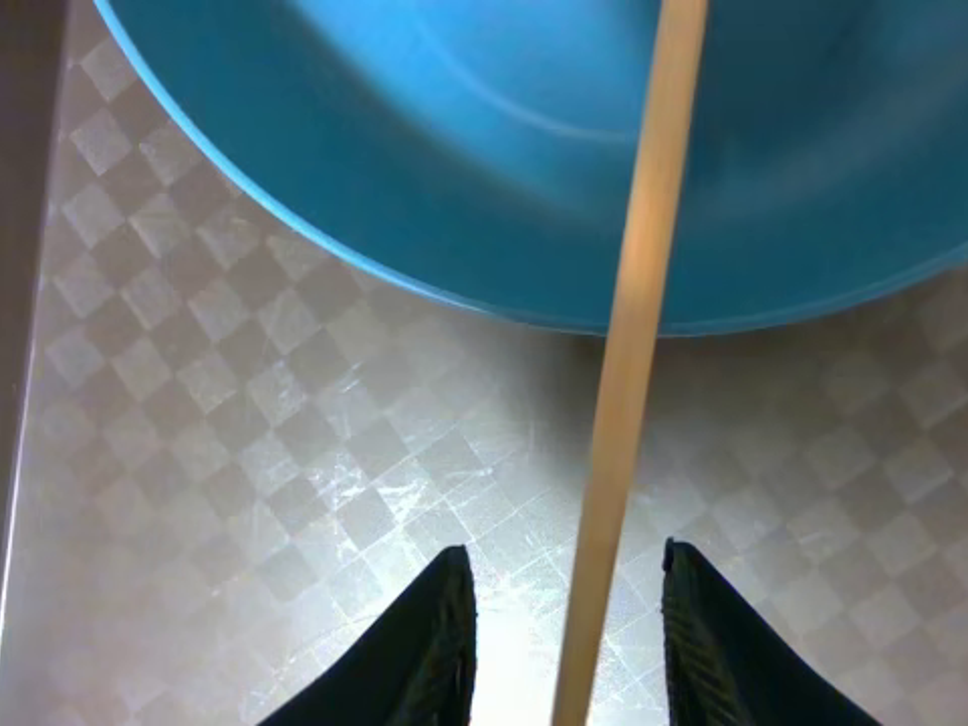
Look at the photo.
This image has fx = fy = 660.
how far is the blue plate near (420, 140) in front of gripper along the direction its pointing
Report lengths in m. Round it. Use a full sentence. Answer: Measured along the approach axis, the fingertips are short of the blue plate near (420, 140) by 0.08m.
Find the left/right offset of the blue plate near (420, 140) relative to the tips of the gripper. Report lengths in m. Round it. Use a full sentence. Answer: Measured left/right from the fingertips, the blue plate near (420, 140) sits 0.03m left.
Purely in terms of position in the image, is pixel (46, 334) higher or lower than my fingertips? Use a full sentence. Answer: In the image, pixel (46, 334) appears higher than the fingertips.
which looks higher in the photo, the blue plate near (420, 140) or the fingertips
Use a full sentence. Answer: In the photo, the blue plate near (420, 140) appears higher than the fingertips.
